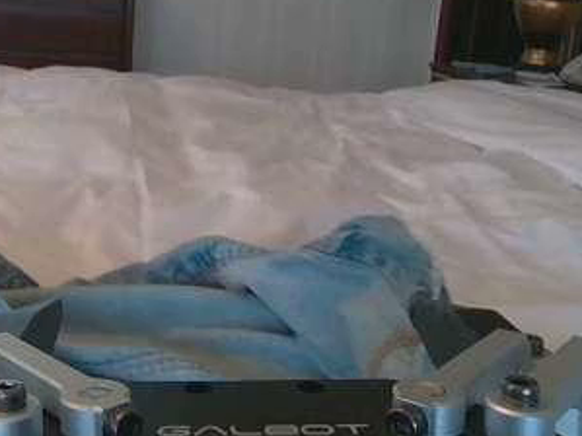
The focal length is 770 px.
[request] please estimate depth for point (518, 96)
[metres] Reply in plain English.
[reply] 1.56 m.
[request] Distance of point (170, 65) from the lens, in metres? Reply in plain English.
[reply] It's about 3.68 m away.
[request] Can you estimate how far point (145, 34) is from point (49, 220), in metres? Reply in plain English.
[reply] About 3.02 m apart.
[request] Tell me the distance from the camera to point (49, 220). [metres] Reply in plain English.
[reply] It's 0.74 m away.
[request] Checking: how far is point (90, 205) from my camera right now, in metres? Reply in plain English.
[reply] About 0.78 m from the camera.
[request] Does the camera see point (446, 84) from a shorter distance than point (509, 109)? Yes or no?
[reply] No
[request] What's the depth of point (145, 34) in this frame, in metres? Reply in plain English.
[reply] Looks like 3.58 m.
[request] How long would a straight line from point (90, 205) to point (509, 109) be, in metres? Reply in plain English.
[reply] My estimate is 0.90 m.
